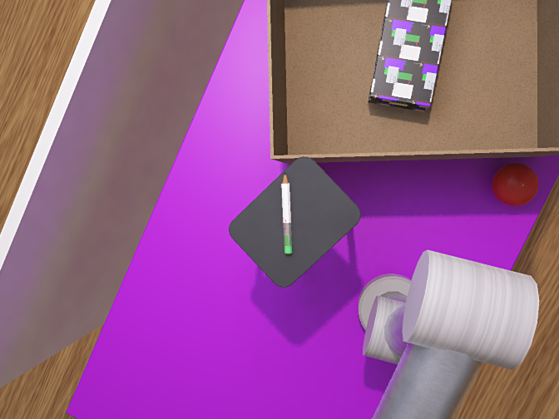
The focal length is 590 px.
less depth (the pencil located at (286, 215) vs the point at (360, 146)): The pencil located at (286, 215).
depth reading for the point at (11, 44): 175.5 centimetres.
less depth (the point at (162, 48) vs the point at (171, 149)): The point at (162, 48).
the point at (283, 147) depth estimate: 88.5 centimetres.
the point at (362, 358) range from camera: 97.2 centimetres.
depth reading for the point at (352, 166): 95.8 centimetres.
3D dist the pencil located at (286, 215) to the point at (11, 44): 143.3 centimetres.
